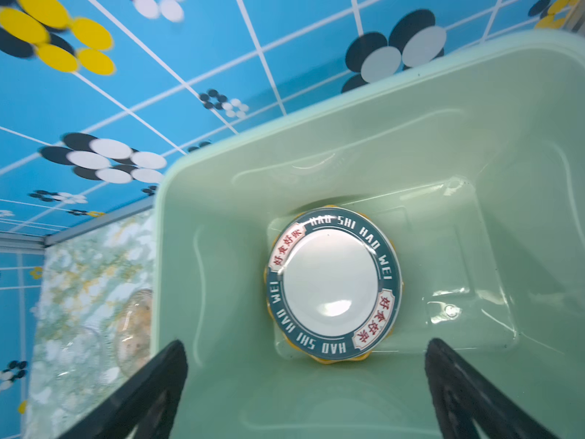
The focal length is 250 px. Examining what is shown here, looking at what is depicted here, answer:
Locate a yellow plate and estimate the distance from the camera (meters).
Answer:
[327,358], 0.300 meters

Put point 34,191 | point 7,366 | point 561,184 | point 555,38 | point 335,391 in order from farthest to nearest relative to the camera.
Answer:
point 7,366 → point 34,191 → point 335,391 → point 561,184 → point 555,38

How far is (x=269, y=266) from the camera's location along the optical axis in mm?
341

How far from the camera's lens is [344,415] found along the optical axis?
0.210 meters

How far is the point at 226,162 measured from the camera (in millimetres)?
242

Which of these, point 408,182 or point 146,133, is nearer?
point 408,182

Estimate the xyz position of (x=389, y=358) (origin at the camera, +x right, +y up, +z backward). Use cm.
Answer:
(11.9, -15.8, -29.9)

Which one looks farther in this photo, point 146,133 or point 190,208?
point 146,133

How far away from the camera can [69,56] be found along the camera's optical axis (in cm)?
26.7

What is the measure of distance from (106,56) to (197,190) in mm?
174

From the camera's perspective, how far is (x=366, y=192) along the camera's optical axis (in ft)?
1.136

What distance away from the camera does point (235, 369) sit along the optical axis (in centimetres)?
27.9

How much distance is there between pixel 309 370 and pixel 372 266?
0.141 meters

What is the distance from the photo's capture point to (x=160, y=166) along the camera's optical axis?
0.467m

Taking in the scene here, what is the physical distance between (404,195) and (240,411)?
0.307 m

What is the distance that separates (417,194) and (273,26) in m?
0.267

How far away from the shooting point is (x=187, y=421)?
0.211 m

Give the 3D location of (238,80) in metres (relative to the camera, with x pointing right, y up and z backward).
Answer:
(-0.072, 0.176, -0.329)
